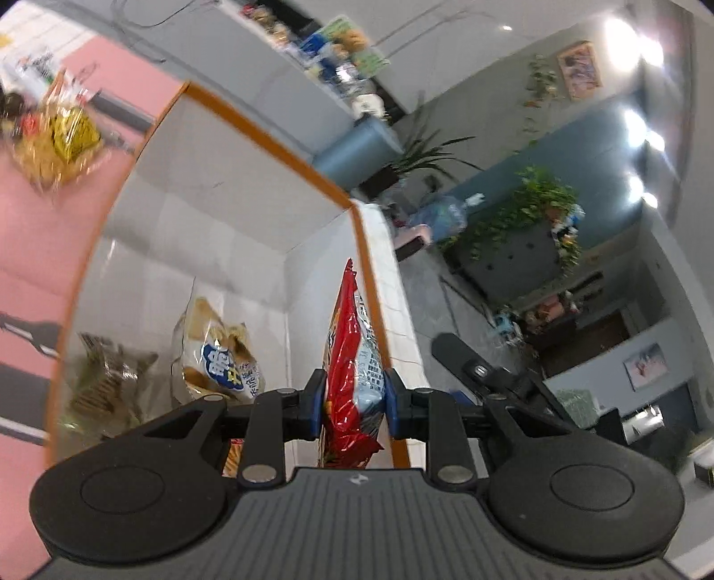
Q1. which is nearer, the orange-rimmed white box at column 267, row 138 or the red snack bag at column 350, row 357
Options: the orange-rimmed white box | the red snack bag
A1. the red snack bag

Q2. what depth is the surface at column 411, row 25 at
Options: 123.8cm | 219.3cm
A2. 123.8cm

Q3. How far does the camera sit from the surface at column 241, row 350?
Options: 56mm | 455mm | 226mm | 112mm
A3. 226mm

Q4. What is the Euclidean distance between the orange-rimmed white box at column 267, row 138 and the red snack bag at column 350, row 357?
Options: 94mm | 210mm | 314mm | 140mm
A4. 210mm

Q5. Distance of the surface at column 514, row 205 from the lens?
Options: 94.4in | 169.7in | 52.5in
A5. 94.4in

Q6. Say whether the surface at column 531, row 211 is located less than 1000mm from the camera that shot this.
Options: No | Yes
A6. No

